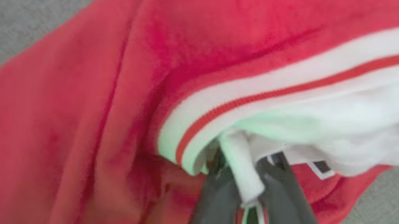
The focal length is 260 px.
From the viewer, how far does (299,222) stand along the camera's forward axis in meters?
0.060

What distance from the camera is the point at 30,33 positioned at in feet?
0.442

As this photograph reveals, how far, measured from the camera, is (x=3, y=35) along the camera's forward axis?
5.39 inches

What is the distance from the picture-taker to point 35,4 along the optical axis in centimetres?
13.4

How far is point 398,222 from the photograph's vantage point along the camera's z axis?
0.130 meters
